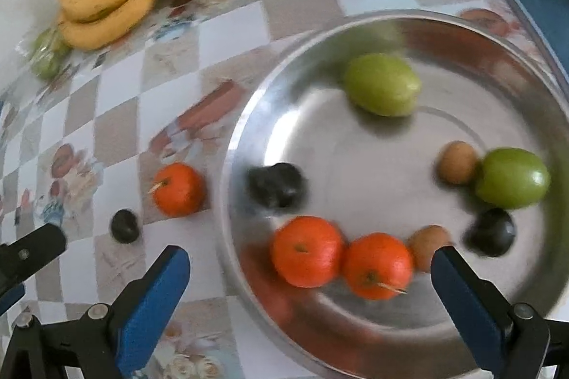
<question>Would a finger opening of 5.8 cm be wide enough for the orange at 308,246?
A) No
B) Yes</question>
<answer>B)</answer>
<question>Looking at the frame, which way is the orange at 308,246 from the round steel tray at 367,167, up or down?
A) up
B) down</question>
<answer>B)</answer>
